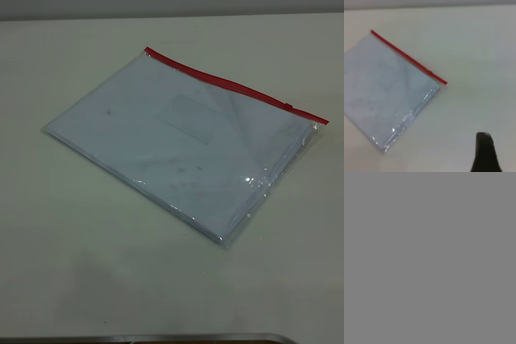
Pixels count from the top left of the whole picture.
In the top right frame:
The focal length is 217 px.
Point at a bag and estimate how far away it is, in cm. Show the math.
Location: (383, 93)
Opposite edges: (349, 118), (407, 54)
Size in pixels = √((407 − 349)² + (118 − 54)²) = 86 px
Real size ≈ 22.8 cm
Depth = focal length × real size ÷ size in pixels = 217 × 22.8 ÷ 86 = 57.5 cm
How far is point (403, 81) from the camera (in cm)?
58.7
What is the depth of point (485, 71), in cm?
58.3
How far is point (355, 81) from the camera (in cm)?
60.1
